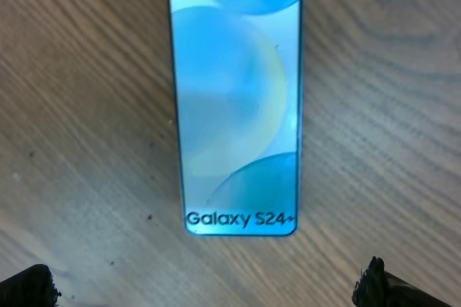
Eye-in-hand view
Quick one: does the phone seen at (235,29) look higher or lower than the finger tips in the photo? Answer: Higher
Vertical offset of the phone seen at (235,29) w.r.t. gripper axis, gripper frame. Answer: 6.4 cm up
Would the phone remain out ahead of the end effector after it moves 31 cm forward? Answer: No
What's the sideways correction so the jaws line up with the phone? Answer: 1.4 cm to the right
